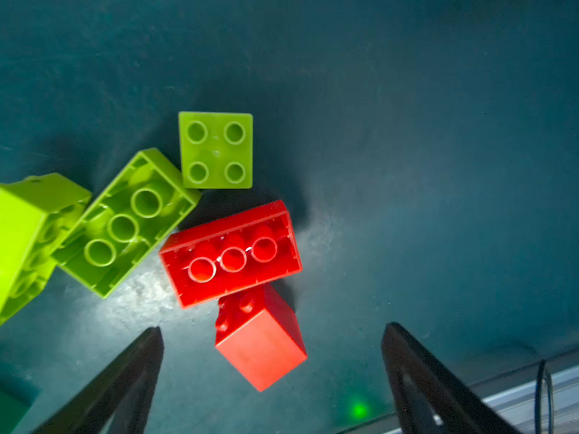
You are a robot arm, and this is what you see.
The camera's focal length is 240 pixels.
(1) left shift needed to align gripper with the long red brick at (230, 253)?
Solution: yep
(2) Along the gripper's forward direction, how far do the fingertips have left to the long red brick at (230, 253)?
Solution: about 3.7 cm
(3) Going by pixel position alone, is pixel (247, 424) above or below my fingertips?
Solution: below
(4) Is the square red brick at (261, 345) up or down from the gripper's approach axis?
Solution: down
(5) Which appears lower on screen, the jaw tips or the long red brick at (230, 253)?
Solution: the jaw tips
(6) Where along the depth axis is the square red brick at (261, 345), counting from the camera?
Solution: about 12.4 cm
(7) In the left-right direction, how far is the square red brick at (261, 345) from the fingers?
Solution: left: 0.6 cm
